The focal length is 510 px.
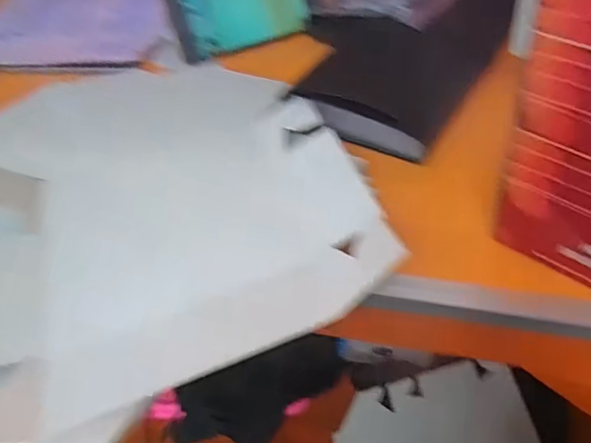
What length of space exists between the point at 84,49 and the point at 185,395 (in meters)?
0.658

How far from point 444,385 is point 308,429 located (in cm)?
28.6

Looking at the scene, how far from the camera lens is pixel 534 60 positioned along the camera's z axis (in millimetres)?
249

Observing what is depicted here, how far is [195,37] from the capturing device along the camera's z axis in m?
0.549

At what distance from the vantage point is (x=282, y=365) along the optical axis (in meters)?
1.005

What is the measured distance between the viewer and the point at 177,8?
54.1cm

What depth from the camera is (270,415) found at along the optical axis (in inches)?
39.97

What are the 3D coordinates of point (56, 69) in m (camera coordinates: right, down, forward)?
(-0.248, -0.159, 0.566)

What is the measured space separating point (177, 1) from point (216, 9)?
40mm

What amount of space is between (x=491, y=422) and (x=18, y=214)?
82.3cm

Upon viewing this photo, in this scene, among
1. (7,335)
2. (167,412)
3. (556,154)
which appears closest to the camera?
(556,154)

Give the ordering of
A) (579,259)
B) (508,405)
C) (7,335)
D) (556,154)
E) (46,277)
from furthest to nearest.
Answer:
(508,405)
(46,277)
(7,335)
(579,259)
(556,154)

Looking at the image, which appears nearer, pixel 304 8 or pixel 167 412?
pixel 304 8

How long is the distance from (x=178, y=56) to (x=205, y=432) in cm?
74.1

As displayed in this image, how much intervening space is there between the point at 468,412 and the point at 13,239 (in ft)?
2.641

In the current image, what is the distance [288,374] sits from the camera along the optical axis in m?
1.005

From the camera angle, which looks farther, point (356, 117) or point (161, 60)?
point (161, 60)

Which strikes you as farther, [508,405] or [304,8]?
[508,405]

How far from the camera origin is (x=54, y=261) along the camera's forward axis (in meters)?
0.385

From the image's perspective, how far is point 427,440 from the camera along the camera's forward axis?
2.977ft

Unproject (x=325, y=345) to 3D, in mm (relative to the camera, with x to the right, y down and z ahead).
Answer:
(62, 247, 1008)

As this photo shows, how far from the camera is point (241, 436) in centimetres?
102.5

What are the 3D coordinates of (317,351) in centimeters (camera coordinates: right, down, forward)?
(4.8, 25.9, 100.9)
